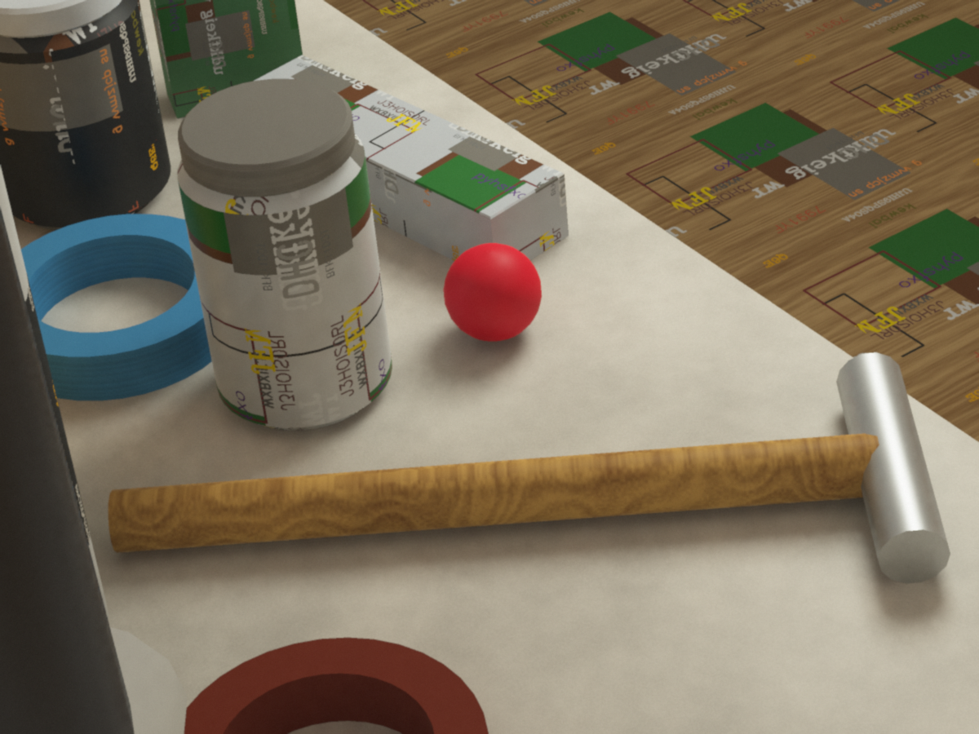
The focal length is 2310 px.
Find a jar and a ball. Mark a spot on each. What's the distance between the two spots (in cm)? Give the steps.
Jar: pixel (285, 253), depth: about 91.1 cm
Ball: pixel (492, 292), depth: about 98.3 cm
Offset across the image: about 8.3 cm
Depth offset = 98.3 - 91.1 = 7.2 cm
Distance = sqrt(offset across the image^2 + depth offset^2) = sqrt(8.3^2 + 7.2^2) = 11.0 cm
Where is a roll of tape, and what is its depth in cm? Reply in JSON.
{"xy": [130, 348], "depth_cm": 98.8}
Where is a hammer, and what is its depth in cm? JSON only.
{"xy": [583, 488], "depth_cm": 89.5}
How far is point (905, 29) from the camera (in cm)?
253.9
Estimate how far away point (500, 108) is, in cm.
247.3
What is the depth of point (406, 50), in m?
2.59
